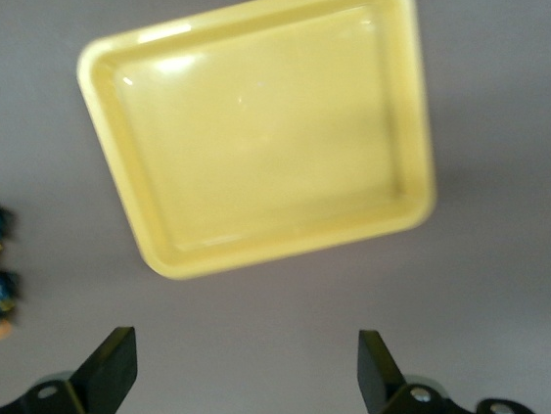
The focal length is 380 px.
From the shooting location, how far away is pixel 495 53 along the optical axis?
0.40 m

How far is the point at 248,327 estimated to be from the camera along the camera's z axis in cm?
49.9

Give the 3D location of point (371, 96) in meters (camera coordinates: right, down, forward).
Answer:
(0.105, -0.121, 0.411)

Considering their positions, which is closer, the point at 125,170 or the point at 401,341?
the point at 125,170

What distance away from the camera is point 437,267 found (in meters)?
0.48

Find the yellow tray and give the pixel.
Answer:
(253, 21)

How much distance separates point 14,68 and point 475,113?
0.50 metres

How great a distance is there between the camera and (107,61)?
37.6cm

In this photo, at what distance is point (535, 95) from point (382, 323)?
0.33 m

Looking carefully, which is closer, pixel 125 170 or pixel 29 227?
pixel 125 170

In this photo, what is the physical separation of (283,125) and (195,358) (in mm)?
330

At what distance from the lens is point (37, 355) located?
0.51m

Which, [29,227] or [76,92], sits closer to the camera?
[76,92]

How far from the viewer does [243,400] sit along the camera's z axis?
53.6 cm

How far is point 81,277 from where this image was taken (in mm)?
473

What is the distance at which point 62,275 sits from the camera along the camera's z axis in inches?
18.56

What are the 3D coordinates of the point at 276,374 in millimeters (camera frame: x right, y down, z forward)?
(1, 230, 523)

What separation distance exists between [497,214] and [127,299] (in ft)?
1.55
